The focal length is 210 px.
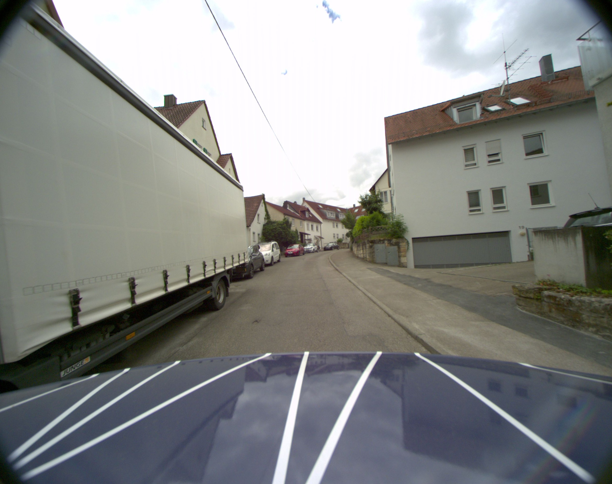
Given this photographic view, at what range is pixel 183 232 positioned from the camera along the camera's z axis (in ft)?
11.9

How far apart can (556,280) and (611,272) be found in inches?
22.1

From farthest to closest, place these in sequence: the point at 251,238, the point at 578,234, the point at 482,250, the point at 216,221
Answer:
1. the point at 251,238
2. the point at 482,250
3. the point at 578,234
4. the point at 216,221

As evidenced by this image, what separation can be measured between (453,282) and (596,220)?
338cm

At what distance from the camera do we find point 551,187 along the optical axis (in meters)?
11.4

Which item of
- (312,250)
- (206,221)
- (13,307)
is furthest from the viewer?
(312,250)

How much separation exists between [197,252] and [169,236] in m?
0.88

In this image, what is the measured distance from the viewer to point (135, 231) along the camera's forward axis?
8.58 feet

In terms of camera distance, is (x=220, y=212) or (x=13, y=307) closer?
(x=13, y=307)

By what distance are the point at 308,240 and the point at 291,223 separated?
39.6ft

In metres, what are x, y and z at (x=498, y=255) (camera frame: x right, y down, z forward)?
(10.87, 0.64, 12.19)

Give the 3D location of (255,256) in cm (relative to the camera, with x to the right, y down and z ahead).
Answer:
(-256, 60, 1055)

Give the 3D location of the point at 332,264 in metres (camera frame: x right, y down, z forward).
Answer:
(1.74, 1.37, 14.60)

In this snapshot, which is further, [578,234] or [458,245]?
[458,245]

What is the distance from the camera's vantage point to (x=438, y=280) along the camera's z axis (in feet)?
24.5

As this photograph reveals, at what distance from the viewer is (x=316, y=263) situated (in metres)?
16.8

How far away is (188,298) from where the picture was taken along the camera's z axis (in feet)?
13.3

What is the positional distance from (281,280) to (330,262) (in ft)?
24.1

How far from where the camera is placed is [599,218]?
526 cm

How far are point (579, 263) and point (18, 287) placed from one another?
6429 mm

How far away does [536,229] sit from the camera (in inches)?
452

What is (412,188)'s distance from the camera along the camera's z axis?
13.7 metres

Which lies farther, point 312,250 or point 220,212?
point 312,250
